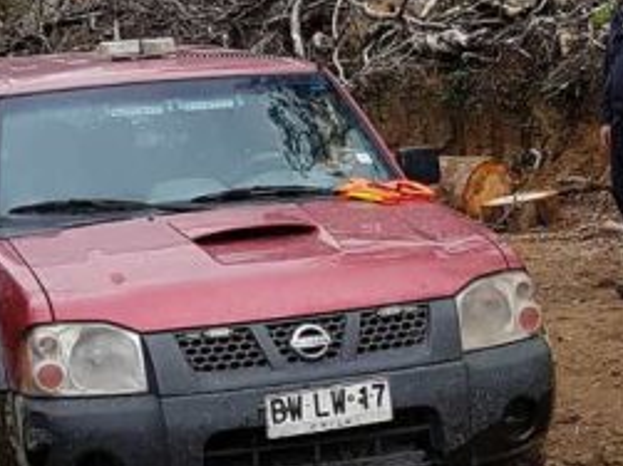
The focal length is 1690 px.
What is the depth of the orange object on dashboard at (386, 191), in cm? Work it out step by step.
Opposite edges: (336, 192), (437, 193)
Physical size ≈ 39.4 cm
Size in pixels = √((437 − 336)² + (193 − 192)²) = 101 px
Distance = focal length × physical size / size in pixels = 1690 × 39.4 / 101 = 659.3 cm
